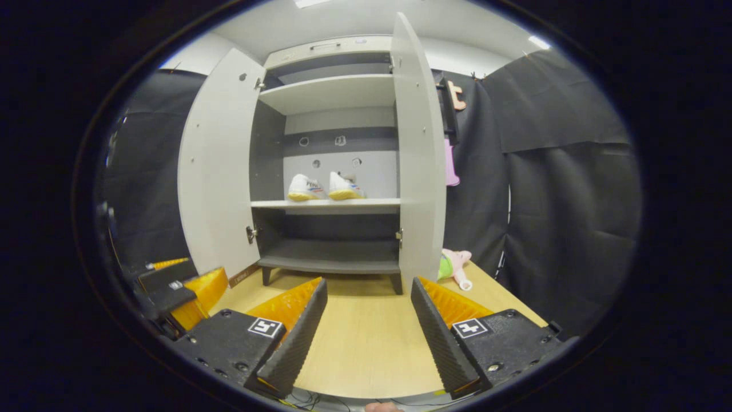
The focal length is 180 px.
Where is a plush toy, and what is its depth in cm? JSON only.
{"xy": [453, 259], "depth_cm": 60.6}
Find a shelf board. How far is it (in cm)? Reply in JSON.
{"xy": [359, 90], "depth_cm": 52.6}
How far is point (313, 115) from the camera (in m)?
0.70
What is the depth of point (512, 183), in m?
0.86
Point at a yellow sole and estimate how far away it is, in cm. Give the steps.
Location: (339, 195)
Edge pixels: (329, 195), (357, 193)
Span in the image = √((357 - 329)² + (195 - 193)²) = 28 px
Actual span ≈ 7.2 cm
Depth = focal length × actual span / span in the image = 180 × 7.2 / 28 = 46.3 cm
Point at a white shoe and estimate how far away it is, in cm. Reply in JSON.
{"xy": [306, 189], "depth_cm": 46.8}
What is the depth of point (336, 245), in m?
0.66
